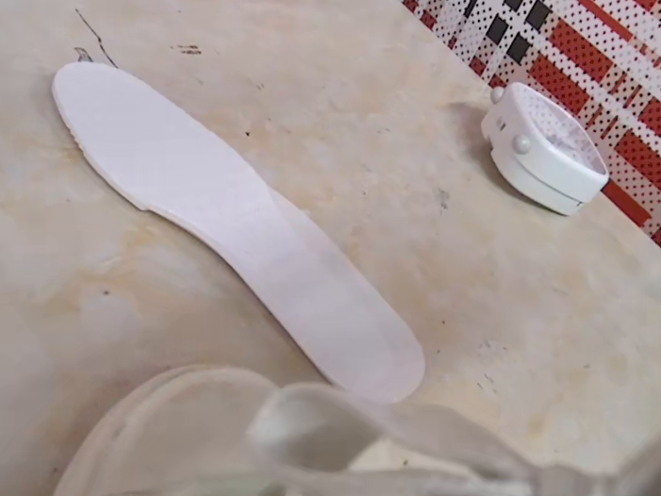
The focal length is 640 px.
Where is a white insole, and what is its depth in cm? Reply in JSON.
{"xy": [155, 153], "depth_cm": 33.2}
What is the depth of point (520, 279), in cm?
41.9
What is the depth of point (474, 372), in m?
0.344
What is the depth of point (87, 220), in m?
0.292
